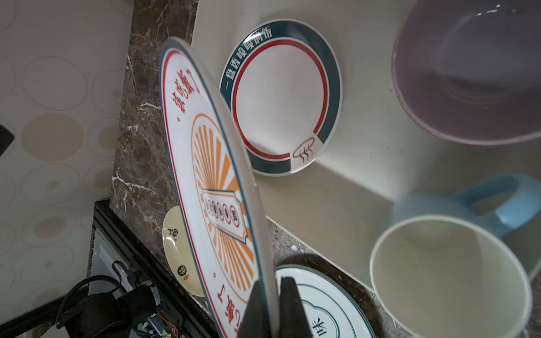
Which one is less deep in the scene, the spot at pixel (36, 54) or the spot at pixel (430, 173)? That's the spot at pixel (430, 173).
The spot at pixel (439, 312) — depth? Approximately 6.4 inches.
How far does the spot at pixel (167, 125) sit from the spot at pixel (430, 173)? Roughly 9.7 inches in a straight line.
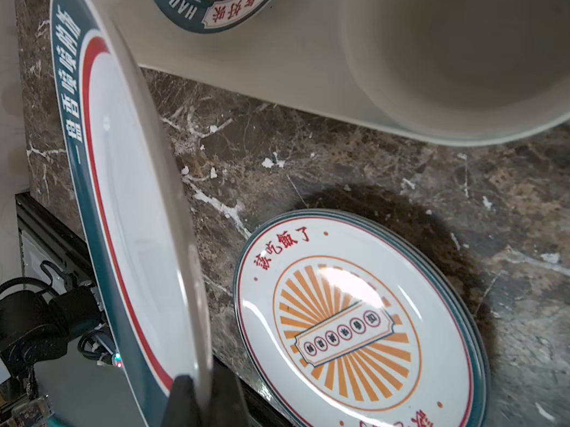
Which one is less deep in the scene, the spot at pixel (213, 406) or the spot at pixel (226, 199)? That's the spot at pixel (213, 406).
The spot at pixel (479, 230) — depth? Approximately 9.5 inches.
How far does the spot at pixel (226, 199) sit from the spot at pixel (289, 379)? Roughly 6.1 inches in a straight line.
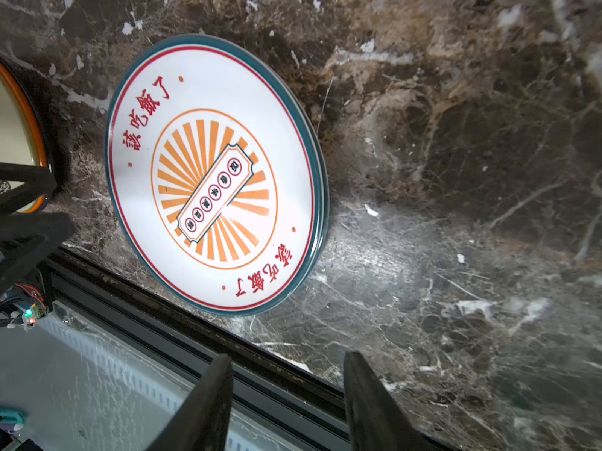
Which one is less deep in the scene, the spot at pixel (85, 210) or the spot at pixel (17, 421)? That's the spot at pixel (85, 210).
The spot at pixel (155, 409) — depth? Approximately 12.3 inches.
How far does the spot at pixel (155, 409) sit from the spot at pixel (85, 210)? Roughly 9.6 inches in a straight line.
